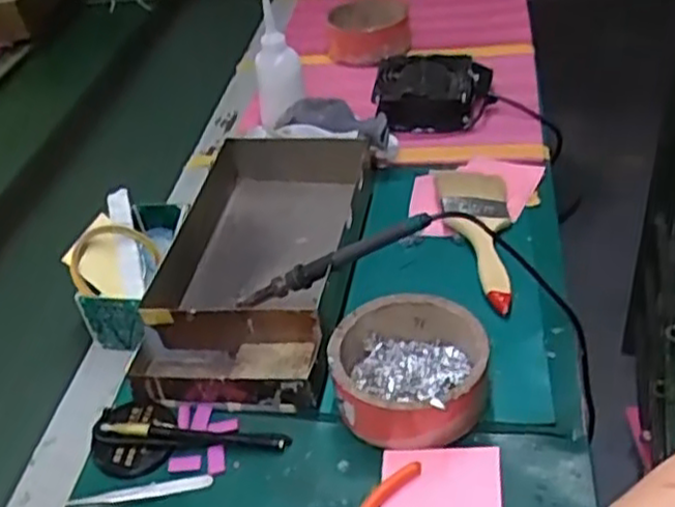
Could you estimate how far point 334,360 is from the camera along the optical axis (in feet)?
1.879

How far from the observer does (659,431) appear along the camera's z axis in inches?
45.09

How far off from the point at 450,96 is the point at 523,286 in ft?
1.060

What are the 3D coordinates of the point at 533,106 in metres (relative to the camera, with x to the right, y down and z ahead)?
(0.248, -0.186, 0.946)

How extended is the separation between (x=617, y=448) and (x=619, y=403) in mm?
84

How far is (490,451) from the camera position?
544 millimetres

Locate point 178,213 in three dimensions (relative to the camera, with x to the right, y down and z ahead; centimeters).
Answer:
(-15.7, -4.0, 73.4)

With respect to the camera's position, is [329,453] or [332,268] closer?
[329,453]

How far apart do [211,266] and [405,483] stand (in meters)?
0.303

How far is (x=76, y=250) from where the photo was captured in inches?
26.10

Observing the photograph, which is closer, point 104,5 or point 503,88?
point 503,88

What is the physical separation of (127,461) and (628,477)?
110.4cm

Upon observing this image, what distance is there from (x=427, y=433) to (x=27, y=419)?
33.6 cm

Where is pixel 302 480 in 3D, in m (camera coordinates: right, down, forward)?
(-0.026, 0.173, 0.566)

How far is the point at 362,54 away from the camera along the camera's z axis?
1.057m

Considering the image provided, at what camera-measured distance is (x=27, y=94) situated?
1210 millimetres

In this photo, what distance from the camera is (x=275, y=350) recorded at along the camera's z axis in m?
0.624

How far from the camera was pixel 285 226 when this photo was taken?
0.793 m

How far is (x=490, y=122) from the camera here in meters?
0.915

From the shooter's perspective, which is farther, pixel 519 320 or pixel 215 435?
pixel 519 320

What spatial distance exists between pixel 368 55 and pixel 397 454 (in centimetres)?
65.8

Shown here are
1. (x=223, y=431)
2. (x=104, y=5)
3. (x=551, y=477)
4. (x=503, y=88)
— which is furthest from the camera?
(x=104, y=5)

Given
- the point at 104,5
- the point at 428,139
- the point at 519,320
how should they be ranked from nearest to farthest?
the point at 519,320, the point at 428,139, the point at 104,5
